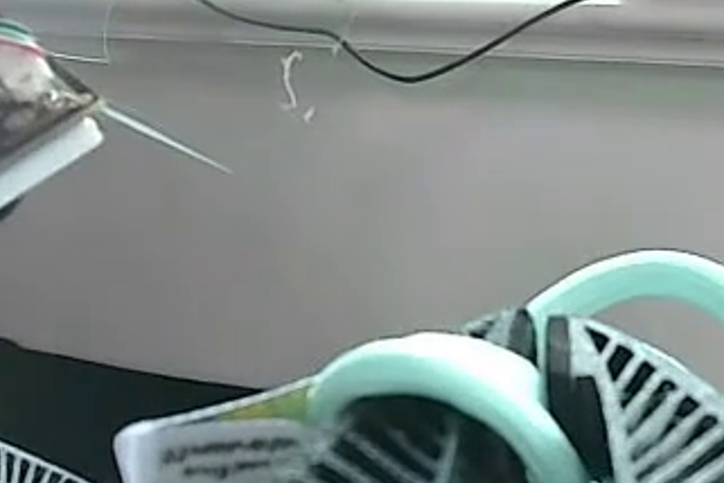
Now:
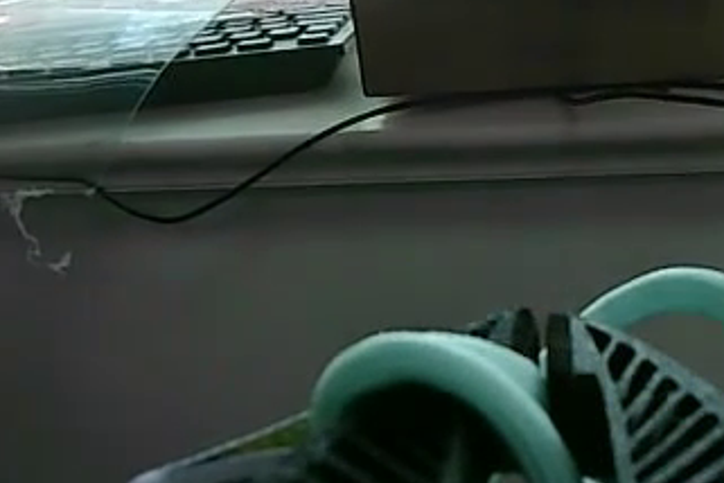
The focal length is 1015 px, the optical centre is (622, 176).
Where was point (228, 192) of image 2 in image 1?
[466, 57]
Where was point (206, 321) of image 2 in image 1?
[431, 185]
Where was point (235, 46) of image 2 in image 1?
out of view
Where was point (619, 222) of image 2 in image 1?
out of view
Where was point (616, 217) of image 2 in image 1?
out of view
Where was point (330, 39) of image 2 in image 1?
out of view
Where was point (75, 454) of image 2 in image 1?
[301, 298]
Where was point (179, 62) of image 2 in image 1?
out of view
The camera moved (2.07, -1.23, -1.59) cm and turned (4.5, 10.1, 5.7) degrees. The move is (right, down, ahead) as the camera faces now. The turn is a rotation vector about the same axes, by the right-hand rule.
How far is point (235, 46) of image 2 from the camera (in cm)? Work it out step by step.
Match in image 1: out of view, so can't triangulate
Depth ~ 42.9 cm
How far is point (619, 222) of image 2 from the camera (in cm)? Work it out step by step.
Match in image 1: out of view, so can't triangulate
Depth ~ 40.1 cm
